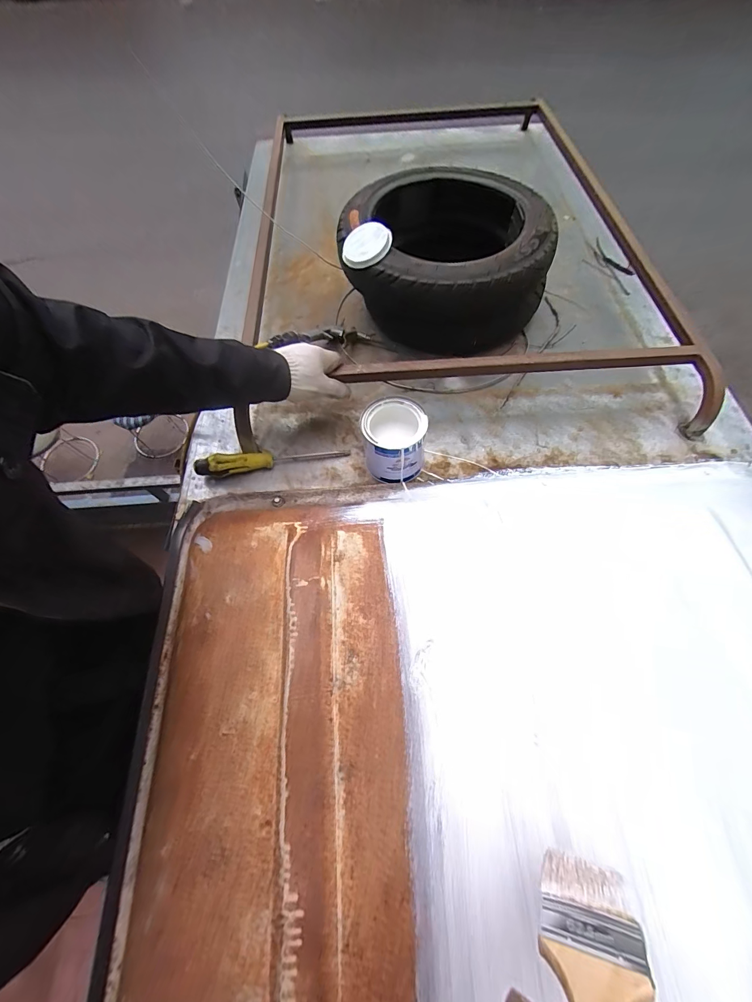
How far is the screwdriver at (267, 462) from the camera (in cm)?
56.8
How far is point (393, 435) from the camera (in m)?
0.501
